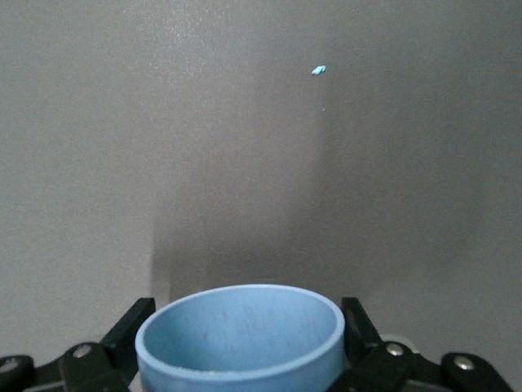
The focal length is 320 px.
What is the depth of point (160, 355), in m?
0.126
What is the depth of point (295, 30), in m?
0.167
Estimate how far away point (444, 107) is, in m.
0.164
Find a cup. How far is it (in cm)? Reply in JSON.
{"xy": [245, 338], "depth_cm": 14.9}
